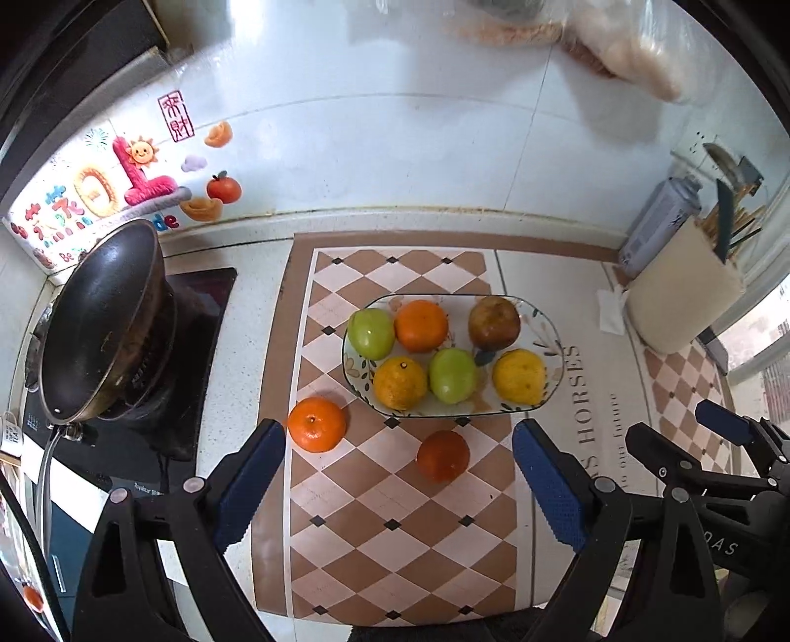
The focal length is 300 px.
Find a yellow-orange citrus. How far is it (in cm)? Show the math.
Pixel: (400, 382)
Edges: (400, 356), (400, 411)
Span in the image = 411 - 356 = 55 px
Actual span: about 5.8 cm
Depth = focal length * actual span / span in the image = 300 * 5.8 / 55 = 31.6 cm
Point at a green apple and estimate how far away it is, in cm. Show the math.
Pixel: (370, 333)
Edges: (367, 308), (375, 361)
Span in the image = sqrt((375 - 367)^2 + (361 - 308)^2) = 54 px
Actual span: about 6.0 cm
Depth = focal length * actual span / span in the image = 300 * 6.0 / 54 = 33.3 cm
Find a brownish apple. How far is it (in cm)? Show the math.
Pixel: (494, 324)
Edges: (494, 296), (494, 351)
Span in the image = 351 - 296 = 55 px
Actual span: about 6.5 cm
Depth = focal length * actual span / span in the image = 300 * 6.5 / 55 = 35.5 cm
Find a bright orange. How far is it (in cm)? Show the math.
Pixel: (316, 424)
Edges: (293, 407), (340, 441)
Span in the image = sqrt((340 - 293)^2 + (441 - 407)^2) = 58 px
Actual span: about 6.2 cm
Depth = focal length * actual span / span in the image = 300 * 6.2 / 58 = 32.1 cm
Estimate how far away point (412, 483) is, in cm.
31.3
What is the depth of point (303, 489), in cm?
30.6
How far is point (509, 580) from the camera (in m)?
0.253
